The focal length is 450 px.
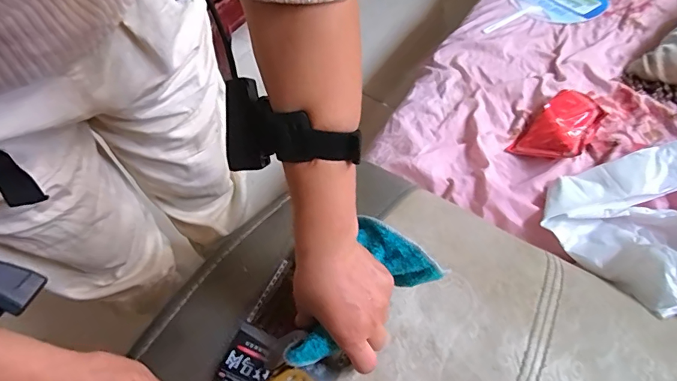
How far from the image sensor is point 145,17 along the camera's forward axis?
0.48 meters

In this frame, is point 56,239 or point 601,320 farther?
point 56,239

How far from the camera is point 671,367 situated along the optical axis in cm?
45.4

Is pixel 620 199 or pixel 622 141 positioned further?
pixel 622 141

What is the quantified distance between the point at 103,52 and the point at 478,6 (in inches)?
36.32

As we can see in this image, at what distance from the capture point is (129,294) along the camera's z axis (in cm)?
72.2

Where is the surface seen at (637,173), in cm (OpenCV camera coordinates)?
(49.7, -2.8, 71.4)

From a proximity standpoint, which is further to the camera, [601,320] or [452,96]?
[452,96]

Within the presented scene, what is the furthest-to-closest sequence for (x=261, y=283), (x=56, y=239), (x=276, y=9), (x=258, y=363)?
(x=56, y=239) > (x=261, y=283) > (x=258, y=363) > (x=276, y=9)

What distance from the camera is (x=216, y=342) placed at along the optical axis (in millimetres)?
427

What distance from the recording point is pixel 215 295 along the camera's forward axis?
0.45 metres

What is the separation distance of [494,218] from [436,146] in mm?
179

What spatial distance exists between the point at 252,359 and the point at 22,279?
0.628 ft

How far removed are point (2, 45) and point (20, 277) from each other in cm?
17.8

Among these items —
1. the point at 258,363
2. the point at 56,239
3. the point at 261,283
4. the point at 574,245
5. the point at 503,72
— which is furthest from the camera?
the point at 503,72

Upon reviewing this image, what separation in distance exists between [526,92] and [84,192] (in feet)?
2.53

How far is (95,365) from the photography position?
36.3 centimetres

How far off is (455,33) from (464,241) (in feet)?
2.19

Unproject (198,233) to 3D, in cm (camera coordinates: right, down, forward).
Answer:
(-23.7, 7.4, 77.7)

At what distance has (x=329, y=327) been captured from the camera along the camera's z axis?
367mm

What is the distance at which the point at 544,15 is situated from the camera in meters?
1.03

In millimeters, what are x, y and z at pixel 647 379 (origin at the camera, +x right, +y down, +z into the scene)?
(321, 196, 438)

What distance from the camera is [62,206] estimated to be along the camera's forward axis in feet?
1.83
